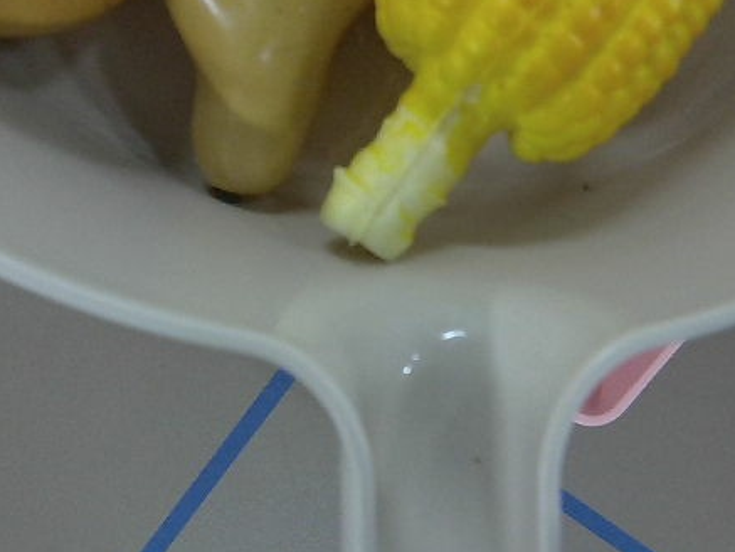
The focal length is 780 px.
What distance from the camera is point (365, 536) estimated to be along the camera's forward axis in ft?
0.34

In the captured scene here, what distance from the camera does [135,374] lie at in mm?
393

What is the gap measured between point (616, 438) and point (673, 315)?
0.33 metres

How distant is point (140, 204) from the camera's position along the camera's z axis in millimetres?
127

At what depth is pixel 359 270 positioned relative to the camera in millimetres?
129

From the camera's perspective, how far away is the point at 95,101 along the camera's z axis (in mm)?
145

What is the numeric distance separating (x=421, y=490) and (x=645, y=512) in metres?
0.35

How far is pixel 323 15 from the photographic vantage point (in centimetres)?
13.0

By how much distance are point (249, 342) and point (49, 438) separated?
336mm

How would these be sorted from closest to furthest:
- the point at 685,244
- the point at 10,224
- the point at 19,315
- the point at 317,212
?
the point at 10,224
the point at 685,244
the point at 317,212
the point at 19,315

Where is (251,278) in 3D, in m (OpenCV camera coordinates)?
(-0.017, 0.000, 0.118)

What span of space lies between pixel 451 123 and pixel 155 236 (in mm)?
49

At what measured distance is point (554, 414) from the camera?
0.10 metres

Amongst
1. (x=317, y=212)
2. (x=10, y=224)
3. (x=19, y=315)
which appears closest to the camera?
(x=10, y=224)

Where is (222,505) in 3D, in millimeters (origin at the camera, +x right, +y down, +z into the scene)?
(-74, 118, 406)

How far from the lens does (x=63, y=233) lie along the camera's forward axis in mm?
106

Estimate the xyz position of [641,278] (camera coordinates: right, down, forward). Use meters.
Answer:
(0.041, 0.000, 0.116)

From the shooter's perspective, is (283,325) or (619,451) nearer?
(283,325)

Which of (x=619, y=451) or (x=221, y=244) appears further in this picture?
(x=619, y=451)

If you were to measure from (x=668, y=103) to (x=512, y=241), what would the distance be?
0.05 m

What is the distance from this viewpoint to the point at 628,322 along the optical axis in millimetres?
106

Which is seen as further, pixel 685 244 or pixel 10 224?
pixel 685 244

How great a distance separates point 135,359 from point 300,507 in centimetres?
11.3
